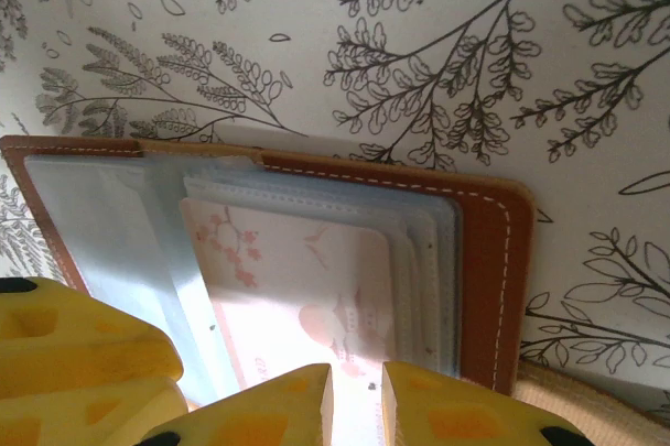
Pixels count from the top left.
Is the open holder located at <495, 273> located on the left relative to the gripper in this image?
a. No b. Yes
a
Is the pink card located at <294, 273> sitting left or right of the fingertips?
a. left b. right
a
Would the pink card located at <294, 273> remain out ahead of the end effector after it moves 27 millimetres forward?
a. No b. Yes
a
